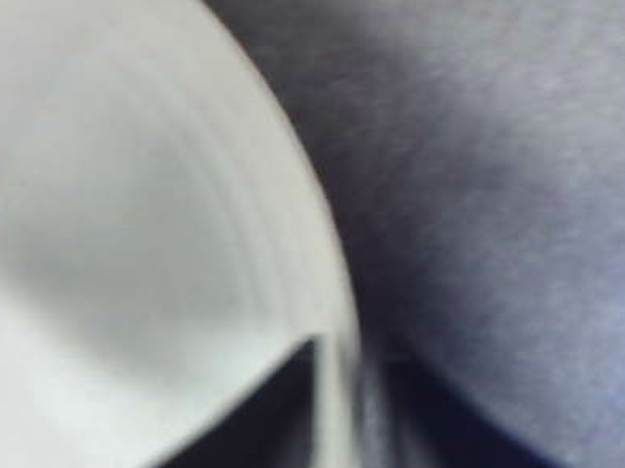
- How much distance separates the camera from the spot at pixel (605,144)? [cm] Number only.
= 13.2
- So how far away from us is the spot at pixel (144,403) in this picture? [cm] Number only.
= 15.4
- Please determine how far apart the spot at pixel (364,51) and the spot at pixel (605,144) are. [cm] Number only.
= 4.9
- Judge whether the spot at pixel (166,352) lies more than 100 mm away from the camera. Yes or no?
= yes
